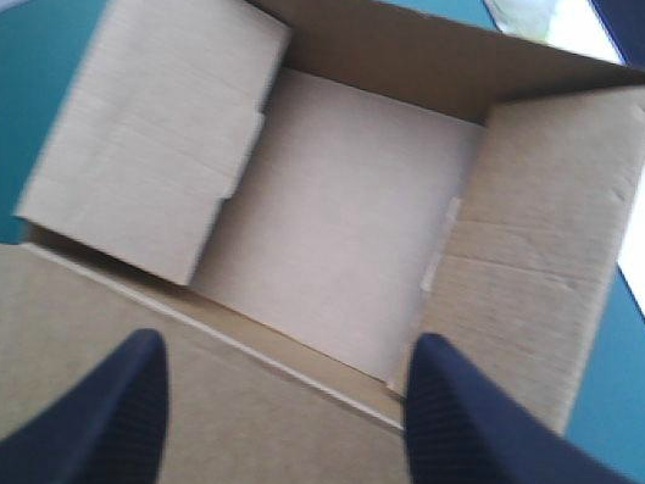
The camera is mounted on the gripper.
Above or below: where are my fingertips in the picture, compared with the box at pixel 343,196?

Below.

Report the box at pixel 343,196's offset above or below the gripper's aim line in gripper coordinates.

Down 60mm.

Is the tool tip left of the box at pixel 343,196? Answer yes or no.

Yes.

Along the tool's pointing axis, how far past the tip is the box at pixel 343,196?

286mm.

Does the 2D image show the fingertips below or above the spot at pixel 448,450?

Above.

